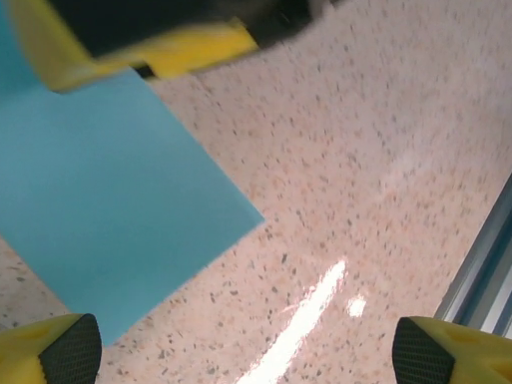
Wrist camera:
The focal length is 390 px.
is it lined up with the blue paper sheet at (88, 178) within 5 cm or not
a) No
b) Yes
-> a
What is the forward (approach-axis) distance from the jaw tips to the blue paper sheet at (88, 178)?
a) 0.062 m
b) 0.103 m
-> b
